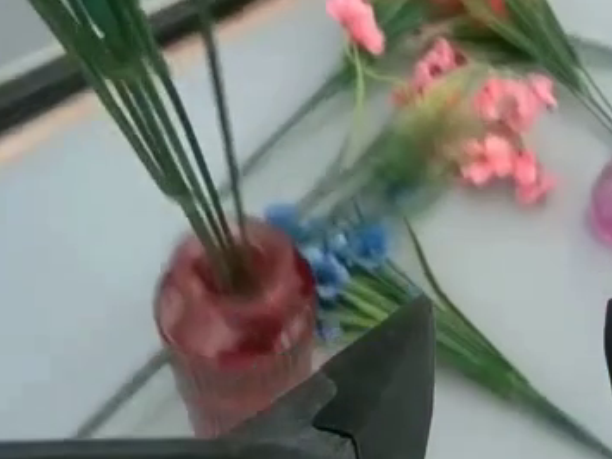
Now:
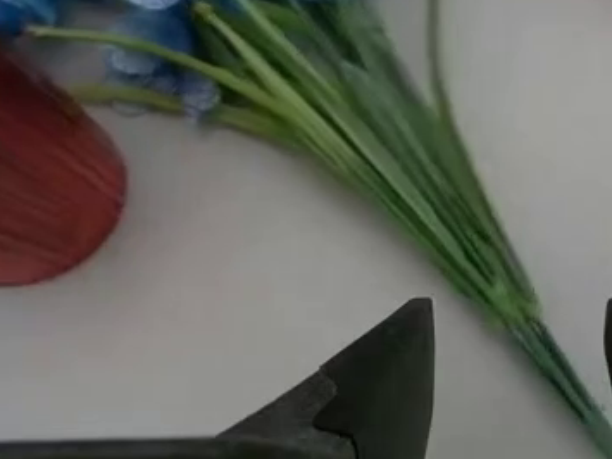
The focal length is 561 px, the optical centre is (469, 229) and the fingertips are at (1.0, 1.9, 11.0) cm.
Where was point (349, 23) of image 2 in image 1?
[388, 274]
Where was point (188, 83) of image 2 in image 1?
[329, 325]
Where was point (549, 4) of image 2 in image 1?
[472, 236]
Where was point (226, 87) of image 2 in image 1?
[343, 323]
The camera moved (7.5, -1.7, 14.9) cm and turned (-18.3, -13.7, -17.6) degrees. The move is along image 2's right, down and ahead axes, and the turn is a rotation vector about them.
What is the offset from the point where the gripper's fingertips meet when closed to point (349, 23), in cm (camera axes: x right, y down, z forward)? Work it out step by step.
Same point in image 1: (388, 274)
Lens distortion: small
Without the rotation = (388, 274) rotated by (18.3, 13.7, 17.6) degrees = (540, 88)
Disparity in x = 540 - 349 = 191 px
Pixels from centre = 540 - 469 = 71 px
Depth = (focal length * move right - pixels from centre * move ahead) / disparity = (561 * 7.5 - 71 * 14.9) / 191 = (4207.5 - 1057.9) / 191 = 3149.6 / 191 = 16.5 cm
Right of the camera = (x - centre x) * depth / focal length = (349 - 469) * 16.5 / 561 = -3.5 cm
Down from the camera = (y - centre y) * depth / focal length = (23 - 229) * 16.5 / 561 = -6.1 cm
From the fingertips = (right, down, depth) - fingertips = (-3.5, -6.1, 16.5) - (1.0, 1.9, 11.0) = (-4.5, -8.0, 5.5) cm
Between the fingers? no
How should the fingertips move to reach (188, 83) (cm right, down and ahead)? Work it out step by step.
Same point in image 1: (329, 325)
Lens distortion: small
Without the rotation = (329, 325) rotated by (18.3, 13.7, 17.6) degrees = (470, 121)
Disparity in x = 470 - 188 = 282 px
Pixels from centre = 470 - 469 = 1 px
Depth = (focal length * move right - pixels from centre * move ahead) / disparity = (561 * 7.5 - 1 * 14.9) / 282 = (4207.5 - 14.9) / 282 = 4192.6 / 282 = 14.9 cm
Right of the camera = (x - centre x) * depth / focal length = (188 - 469) * 14.9 / 561 = -7.5 cm
Down from the camera = (y - centre y) * depth / focal length = (83 - 229) * 14.9 / 561 = -3.9 cm
From the fingertips = (right, down, depth) - fingertips = (-7.5, -3.9, 14.9) - (1.0, 1.9, 11.0) = (-8.5, -5.8, 3.9) cm
Between the fingers? no
